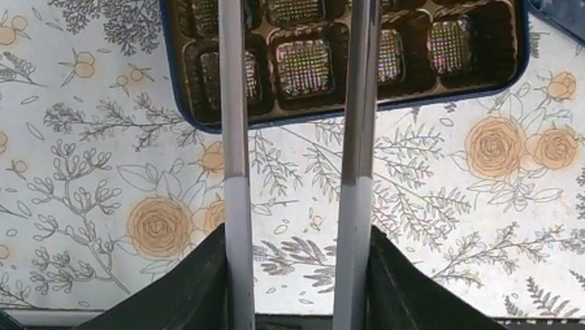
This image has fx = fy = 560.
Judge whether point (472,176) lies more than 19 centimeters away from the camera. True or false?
true
